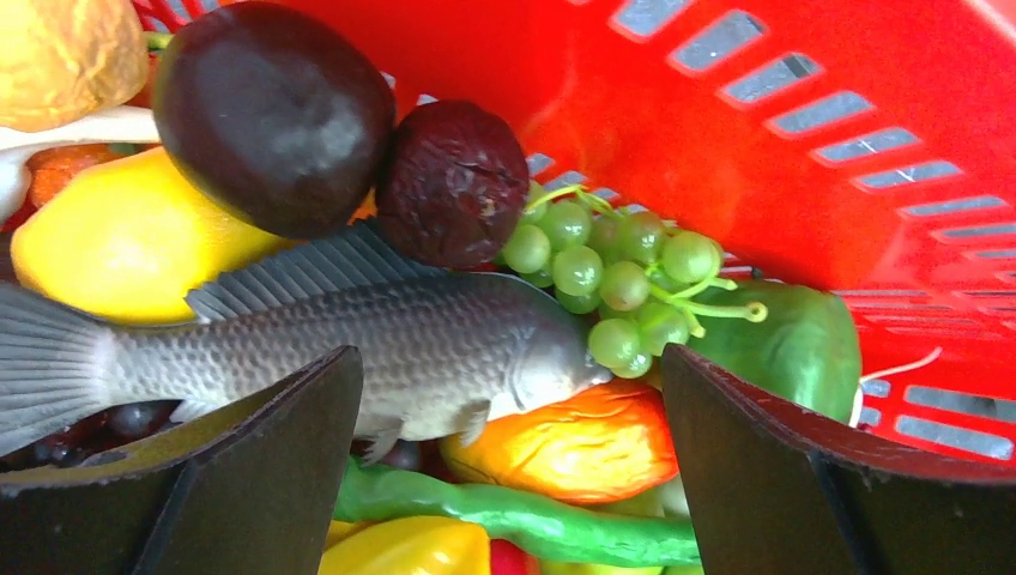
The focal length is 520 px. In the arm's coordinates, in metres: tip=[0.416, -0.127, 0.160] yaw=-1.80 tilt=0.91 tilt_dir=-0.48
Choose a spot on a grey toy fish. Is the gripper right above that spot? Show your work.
Grey toy fish: at (471, 342)
Going straight down, the gripper lands at: (485, 343)
Error right in the image ~ -0.005 m
Error up in the image ~ 0.001 m
Image right, in the arm's axes = (cos(yaw), sin(yaw)) = (cos(-1.80), sin(-1.80)) = (-0.227, -0.974)
Image up, in the arm's axes = (-sin(yaw), cos(yaw)) = (0.974, -0.227)
Move = error right * image right + error up * image up = -0.005 * (-0.227, -0.974) + 0.001 * (0.974, -0.227) = (0.002, 0.005) m
New position = tip + move = (0.416, -0.127) + (0.002, 0.005) = (0.418, -0.122) m
Length of the move = sqrt(0.002**2 + 0.005**2) = 0.005 m
Lined up (within 0.02 m)? 0.005 < 0.02, so yes
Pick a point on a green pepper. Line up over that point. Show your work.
Green pepper: at (569, 533)
Going straight down, the gripper lands at: (485, 343)
Error right in the image ~ 0.034 m
Error up in the image ~ -0.074 m
Image right, in the arm's axes = (cos(yaw), sin(yaw)) = (cos(-1.80), sin(-1.80)) = (-0.227, -0.974)
Image up, in the arm's axes = (-sin(yaw), cos(yaw)) = (0.974, -0.227)
Move = error right * image right + error up * image up = 0.034 * (-0.227, -0.974) + (-0.074) * (0.974, -0.227) = (-0.080, -0.016) m
New position = tip + move = (0.416, -0.127) + (-0.080, -0.016) = (0.336, -0.143) m
Length of the move = sqrt((-0.080)**2 + (-0.016)**2) = 0.082 m
Lined up to begin with (within 0.02 m)? 0.082 >= 0.02, so no
